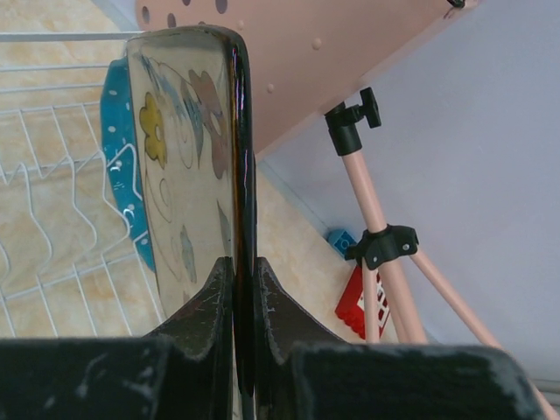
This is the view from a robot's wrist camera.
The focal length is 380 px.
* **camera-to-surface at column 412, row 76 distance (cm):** 37
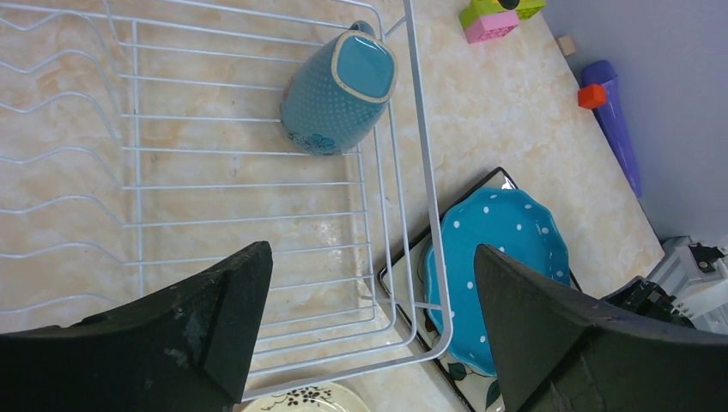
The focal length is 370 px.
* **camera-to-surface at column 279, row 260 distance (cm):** 35
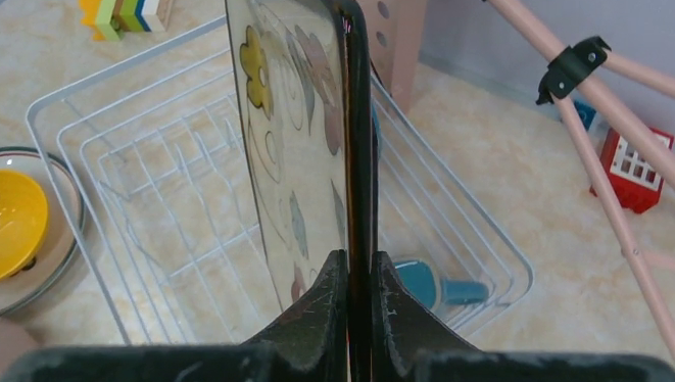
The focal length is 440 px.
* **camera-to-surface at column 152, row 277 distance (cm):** 49
